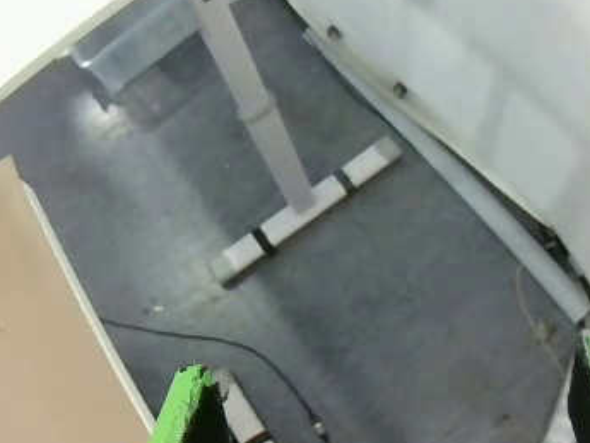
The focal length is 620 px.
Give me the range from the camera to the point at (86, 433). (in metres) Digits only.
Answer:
0.39
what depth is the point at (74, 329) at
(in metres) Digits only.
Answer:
0.43
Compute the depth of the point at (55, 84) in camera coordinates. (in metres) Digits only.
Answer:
1.99
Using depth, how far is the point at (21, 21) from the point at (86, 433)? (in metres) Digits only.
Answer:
0.41
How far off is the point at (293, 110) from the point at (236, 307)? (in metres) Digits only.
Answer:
0.61
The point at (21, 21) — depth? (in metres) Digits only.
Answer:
0.56
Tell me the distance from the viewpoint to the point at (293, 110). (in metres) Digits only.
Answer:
1.80
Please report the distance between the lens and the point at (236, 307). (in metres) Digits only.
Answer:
1.56
